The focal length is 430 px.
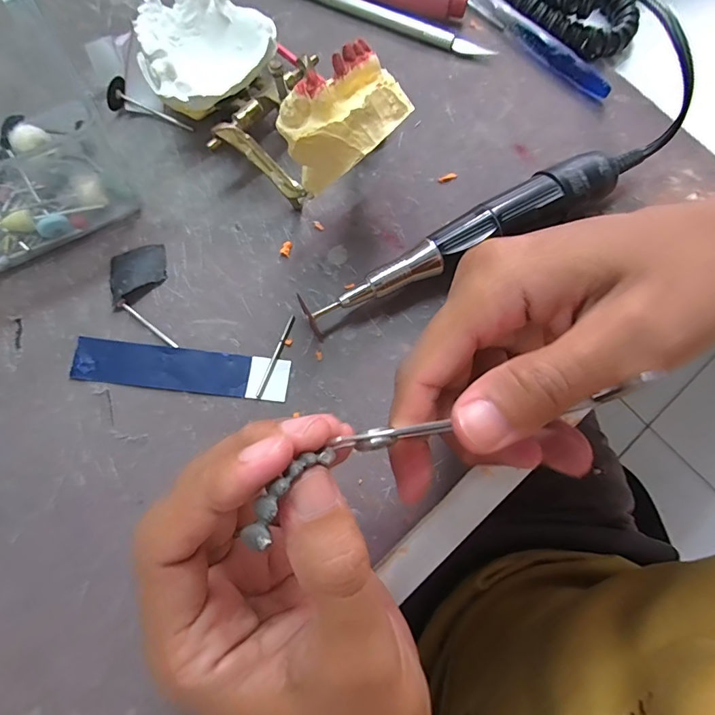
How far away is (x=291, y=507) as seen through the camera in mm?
116

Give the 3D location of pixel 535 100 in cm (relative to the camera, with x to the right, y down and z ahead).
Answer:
(10.7, -15.5, 26.1)

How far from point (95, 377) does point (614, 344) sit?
0.22 m

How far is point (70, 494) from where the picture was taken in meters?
0.20

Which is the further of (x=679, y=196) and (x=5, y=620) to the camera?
(x=679, y=196)

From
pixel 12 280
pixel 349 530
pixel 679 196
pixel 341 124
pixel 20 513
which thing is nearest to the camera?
pixel 349 530

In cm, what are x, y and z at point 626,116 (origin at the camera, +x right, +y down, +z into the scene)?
(16.1, -14.4, 25.8)

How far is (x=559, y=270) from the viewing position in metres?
0.13

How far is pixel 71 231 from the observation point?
21.9 centimetres

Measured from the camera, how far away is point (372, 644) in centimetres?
11.6

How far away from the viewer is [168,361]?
8.30 inches

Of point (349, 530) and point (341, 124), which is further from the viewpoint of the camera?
point (341, 124)

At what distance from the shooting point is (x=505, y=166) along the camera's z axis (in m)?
0.25

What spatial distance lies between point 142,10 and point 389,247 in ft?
0.56

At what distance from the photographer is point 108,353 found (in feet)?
0.69

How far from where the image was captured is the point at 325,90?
0.536 feet

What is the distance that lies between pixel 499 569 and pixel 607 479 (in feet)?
0.54

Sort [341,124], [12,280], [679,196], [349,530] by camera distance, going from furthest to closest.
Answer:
1. [679,196]
2. [12,280]
3. [341,124]
4. [349,530]

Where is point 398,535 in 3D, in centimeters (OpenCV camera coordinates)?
(1.9, 8.1, 19.6)

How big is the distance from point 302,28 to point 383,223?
0.14 m

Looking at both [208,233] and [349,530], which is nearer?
[349,530]

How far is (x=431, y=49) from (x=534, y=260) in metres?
0.21

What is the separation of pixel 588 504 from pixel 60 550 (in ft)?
1.54
